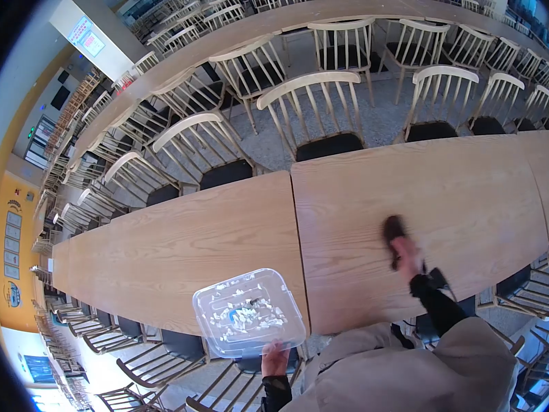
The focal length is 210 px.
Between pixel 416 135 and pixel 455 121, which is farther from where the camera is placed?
pixel 416 135

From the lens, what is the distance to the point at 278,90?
31.69 inches

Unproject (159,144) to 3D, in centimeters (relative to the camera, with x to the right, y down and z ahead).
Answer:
(-62.0, -32.5, 96.9)

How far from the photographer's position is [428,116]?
926 millimetres

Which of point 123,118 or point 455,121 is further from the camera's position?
point 123,118

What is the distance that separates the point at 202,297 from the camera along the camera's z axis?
64.0cm

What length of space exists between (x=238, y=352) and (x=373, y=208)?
0.664m

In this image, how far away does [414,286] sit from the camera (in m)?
0.464

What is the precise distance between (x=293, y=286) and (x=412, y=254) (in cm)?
39.9

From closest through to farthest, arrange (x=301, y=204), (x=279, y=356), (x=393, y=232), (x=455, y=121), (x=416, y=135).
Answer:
(x=279, y=356), (x=393, y=232), (x=301, y=204), (x=455, y=121), (x=416, y=135)

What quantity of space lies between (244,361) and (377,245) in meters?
0.989

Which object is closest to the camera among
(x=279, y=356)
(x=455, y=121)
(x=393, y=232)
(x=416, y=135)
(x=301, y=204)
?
(x=279, y=356)

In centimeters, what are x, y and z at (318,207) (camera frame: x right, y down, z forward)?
(14.6, 0.4, 70.2)

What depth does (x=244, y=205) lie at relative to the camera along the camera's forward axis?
0.795 metres

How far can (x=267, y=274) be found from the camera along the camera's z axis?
561 mm

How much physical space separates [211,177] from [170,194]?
0.392 metres

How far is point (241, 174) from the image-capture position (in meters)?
1.239

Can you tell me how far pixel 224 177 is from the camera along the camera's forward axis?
126.7cm

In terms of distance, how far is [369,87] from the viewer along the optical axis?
4.594 feet

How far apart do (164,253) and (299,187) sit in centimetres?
67.1

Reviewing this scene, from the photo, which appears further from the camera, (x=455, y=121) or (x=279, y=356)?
(x=455, y=121)

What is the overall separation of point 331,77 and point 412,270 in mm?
799

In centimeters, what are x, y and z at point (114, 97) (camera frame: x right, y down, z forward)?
(-266.2, -174.8, 234.5)
